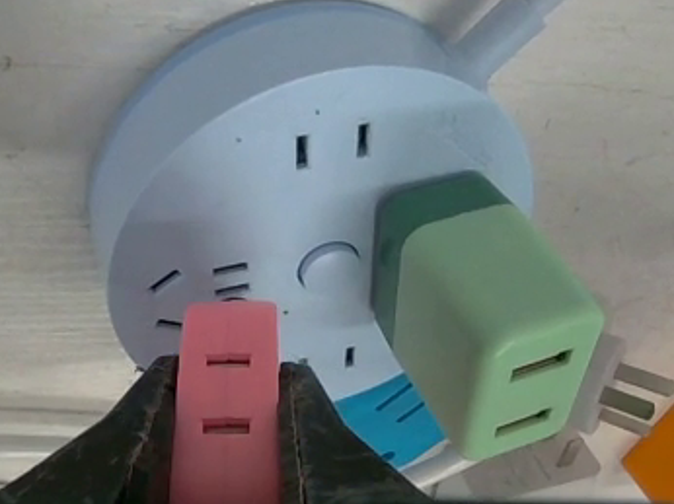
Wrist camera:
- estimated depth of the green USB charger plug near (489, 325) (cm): 14
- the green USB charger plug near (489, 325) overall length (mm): 59
